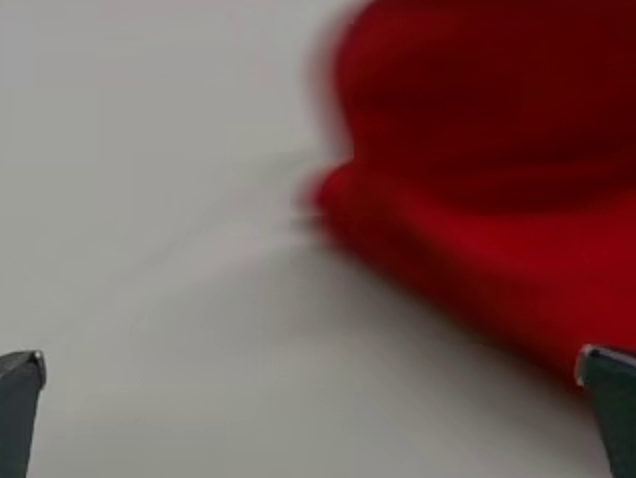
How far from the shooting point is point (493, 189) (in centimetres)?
18.1

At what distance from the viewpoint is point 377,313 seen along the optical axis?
191mm

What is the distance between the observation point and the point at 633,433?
9.1 cm

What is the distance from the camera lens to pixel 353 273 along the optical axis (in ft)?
0.669

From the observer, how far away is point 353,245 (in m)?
0.207

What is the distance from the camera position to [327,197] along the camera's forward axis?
21.0 cm

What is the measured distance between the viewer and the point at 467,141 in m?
0.182
